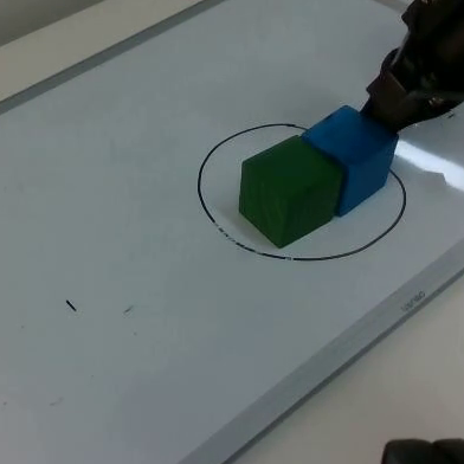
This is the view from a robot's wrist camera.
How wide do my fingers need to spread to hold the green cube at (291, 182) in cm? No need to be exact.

The true width of the green cube at (291, 182) is 8cm.

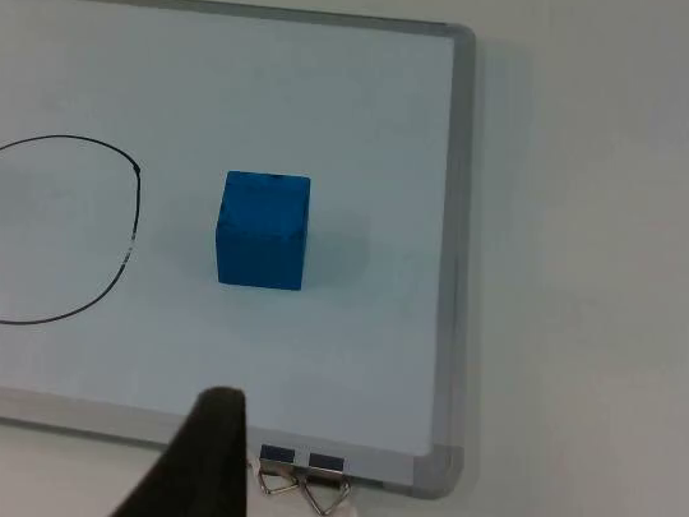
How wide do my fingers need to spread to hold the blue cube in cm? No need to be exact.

The true width of the blue cube is 5cm.

